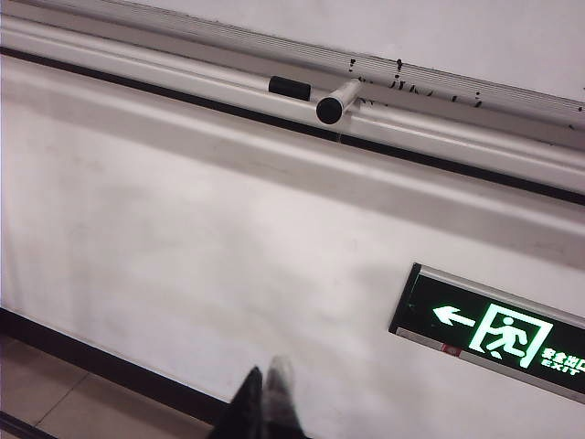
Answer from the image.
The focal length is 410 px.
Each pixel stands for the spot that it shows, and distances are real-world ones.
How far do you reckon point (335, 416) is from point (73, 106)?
about 531 millimeters
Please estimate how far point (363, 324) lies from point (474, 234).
about 177 millimeters
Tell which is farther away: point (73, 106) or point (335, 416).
point (335, 416)
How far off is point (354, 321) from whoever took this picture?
about 502 millimeters
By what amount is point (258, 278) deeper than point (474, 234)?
about 123 millimeters
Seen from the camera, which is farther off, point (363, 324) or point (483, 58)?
point (363, 324)
